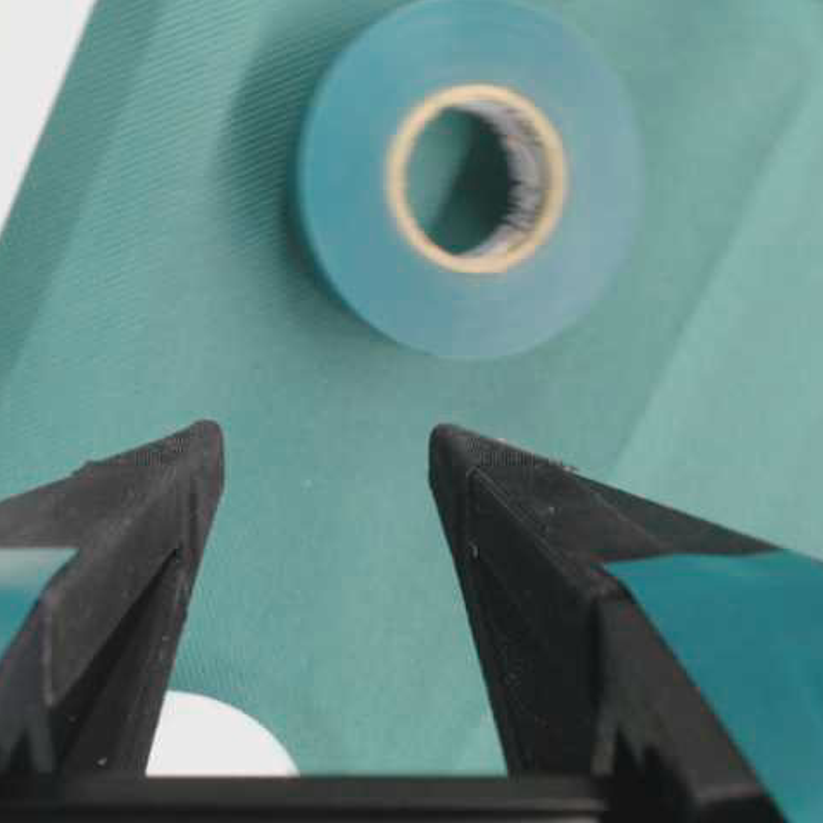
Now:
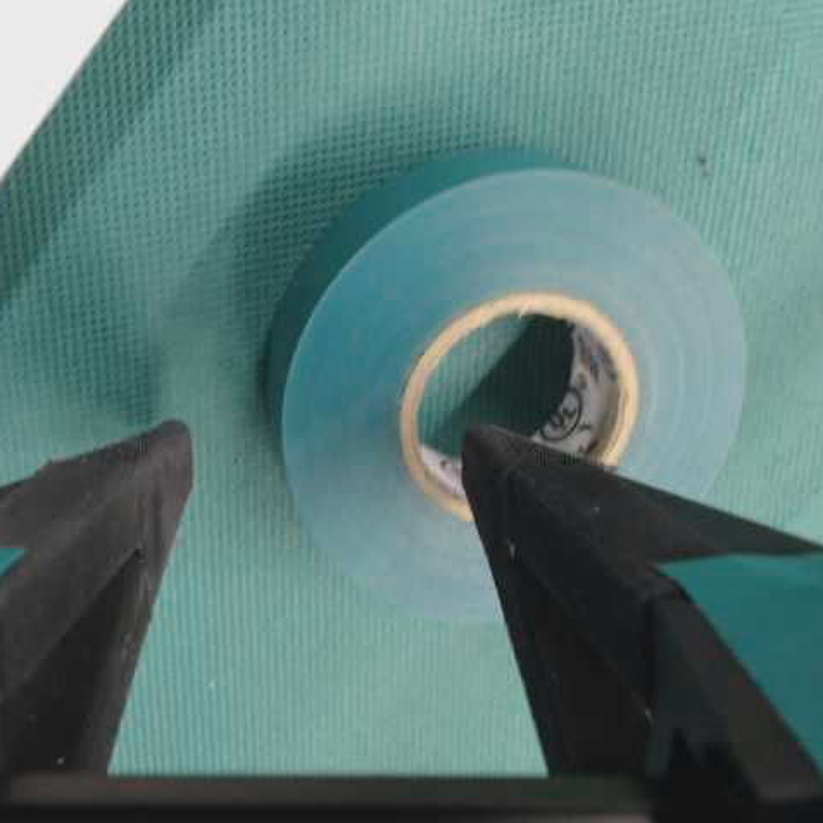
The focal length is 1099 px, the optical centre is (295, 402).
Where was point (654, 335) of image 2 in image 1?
[562, 101]
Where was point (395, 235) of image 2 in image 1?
[355, 60]
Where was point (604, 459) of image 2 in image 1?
[555, 206]
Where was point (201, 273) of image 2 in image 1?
[223, 141]
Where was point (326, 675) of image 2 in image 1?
[395, 462]
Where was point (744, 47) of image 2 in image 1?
out of view
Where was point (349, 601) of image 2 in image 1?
[397, 392]
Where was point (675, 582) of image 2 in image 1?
on the gripper
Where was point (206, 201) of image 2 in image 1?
[215, 86]
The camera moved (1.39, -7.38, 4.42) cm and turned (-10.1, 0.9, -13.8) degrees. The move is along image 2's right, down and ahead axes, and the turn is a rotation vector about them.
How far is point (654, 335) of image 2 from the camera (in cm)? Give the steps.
Same point in image 1: (562, 101)
Lens distortion: small
With the camera's turn undone = (562, 101) rotated by (10.1, -0.9, 13.8) degrees = (651, -39)
Disparity in y = -39 − 335 = -374 px
Pixels from centre = -39 − 402 = -441 px
Depth = (focal length × move down − pixels from centre × move ahead) ÷ disparity = (1099 × (-7.38) − (-441) × 4.42) ÷ (-374) = (-8110.62 − (-1949.22)) ÷ (-374) = -6161.4 ÷ (-374) = 16.5 cm
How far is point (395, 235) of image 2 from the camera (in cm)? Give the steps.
Same point in image 1: (355, 60)
Lens distortion: small
With the camera's turn undone = (355, 60) rotated by (10.1, -0.9, 13.8) degrees = (452, -140)
Disparity in y = -140 − 235 = -375 px
Pixels from centre = -140 − 402 = -542 px
Depth = (focal length × move down − pixels from centre × move ahead) ÷ disparity = (1099 × (-7.38) − (-542) × 4.42) ÷ (-375) = (-8110.62 − (-2395.64)) ÷ (-375) = -5714.98 ÷ (-375) = 15.2 cm
